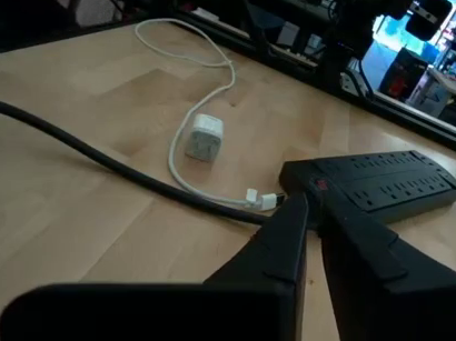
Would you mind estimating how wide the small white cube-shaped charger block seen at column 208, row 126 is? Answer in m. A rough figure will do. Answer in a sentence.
A gripper closing on the small white cube-shaped charger block seen at column 208, row 126 needs an opening of about 0.03 m.
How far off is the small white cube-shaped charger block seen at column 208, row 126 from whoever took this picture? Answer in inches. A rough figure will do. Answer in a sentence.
The small white cube-shaped charger block seen at column 208, row 126 lies at roughly 14 in from the camera.
